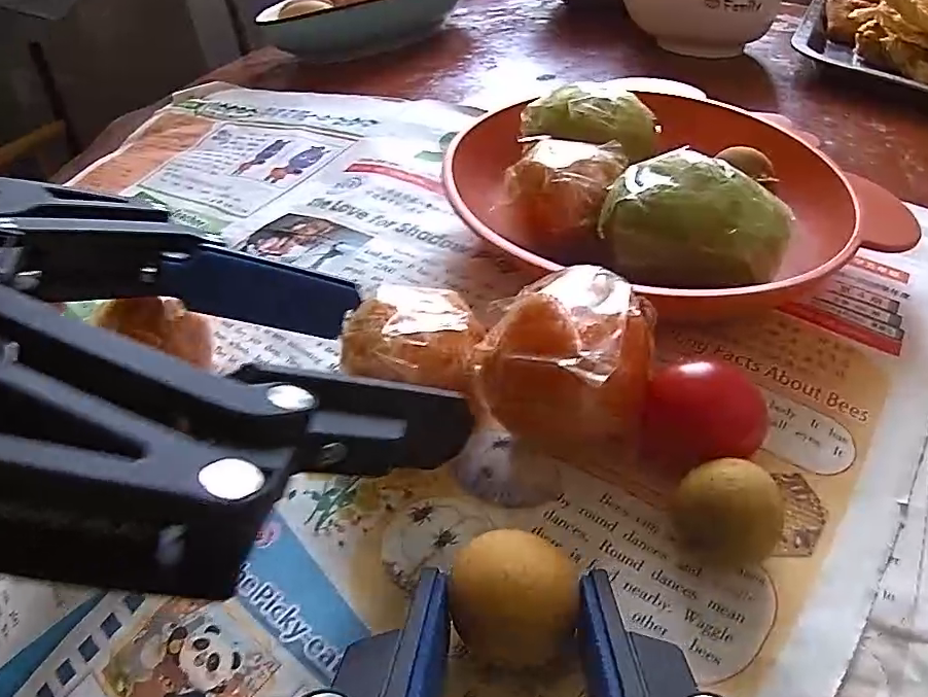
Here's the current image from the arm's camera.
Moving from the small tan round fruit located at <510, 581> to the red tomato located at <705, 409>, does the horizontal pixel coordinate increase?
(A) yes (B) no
(A) yes
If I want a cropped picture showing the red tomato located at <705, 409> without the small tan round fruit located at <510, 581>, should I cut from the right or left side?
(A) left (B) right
(A) left
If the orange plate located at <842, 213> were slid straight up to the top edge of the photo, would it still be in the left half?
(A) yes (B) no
(B) no
